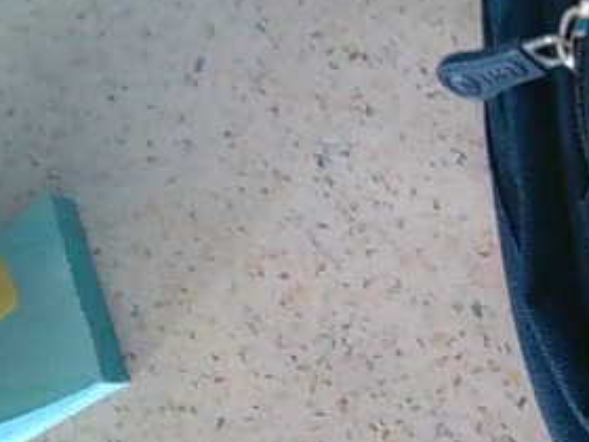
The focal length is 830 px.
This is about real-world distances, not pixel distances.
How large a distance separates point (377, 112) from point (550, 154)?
94 mm

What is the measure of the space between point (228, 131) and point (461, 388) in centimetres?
12.1

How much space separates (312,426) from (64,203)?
0.435ft

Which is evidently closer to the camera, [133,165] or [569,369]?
[569,369]

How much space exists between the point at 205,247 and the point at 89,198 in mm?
59

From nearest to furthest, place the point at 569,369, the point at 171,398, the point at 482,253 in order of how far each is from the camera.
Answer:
the point at 569,369 < the point at 482,253 < the point at 171,398

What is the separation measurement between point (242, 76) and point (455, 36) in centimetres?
7.7

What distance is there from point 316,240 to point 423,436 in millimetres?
71

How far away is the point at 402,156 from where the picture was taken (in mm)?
254

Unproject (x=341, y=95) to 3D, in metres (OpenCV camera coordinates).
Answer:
(0.016, -0.039, 0.270)

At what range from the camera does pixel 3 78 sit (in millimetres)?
360

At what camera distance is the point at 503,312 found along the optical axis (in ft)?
0.747

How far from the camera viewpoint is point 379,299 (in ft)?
0.820

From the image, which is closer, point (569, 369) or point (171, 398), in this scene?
point (569, 369)

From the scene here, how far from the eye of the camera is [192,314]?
288 millimetres

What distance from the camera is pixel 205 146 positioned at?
29.7 cm

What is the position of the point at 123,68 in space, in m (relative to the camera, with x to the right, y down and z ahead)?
(-0.062, -0.055, 0.324)

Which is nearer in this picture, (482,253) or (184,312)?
(482,253)

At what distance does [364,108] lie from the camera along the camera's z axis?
264 millimetres

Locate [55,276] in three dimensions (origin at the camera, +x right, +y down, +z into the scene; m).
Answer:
(-0.085, 0.021, 0.310)

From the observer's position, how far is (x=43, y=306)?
31.0 centimetres

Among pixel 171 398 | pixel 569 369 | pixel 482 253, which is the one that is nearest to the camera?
pixel 569 369

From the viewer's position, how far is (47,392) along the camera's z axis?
0.988 ft
